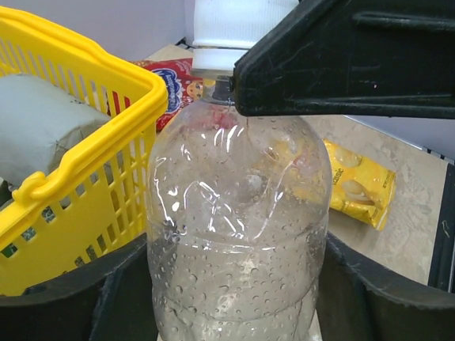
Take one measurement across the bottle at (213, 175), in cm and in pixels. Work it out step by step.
Physical size ≈ 5.7 cm
Endpoints: (148, 175), (331, 175)
Size in pixels = 331 - 148 = 183 px
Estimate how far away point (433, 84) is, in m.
0.092
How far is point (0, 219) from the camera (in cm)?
19.3
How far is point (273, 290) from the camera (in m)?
0.094
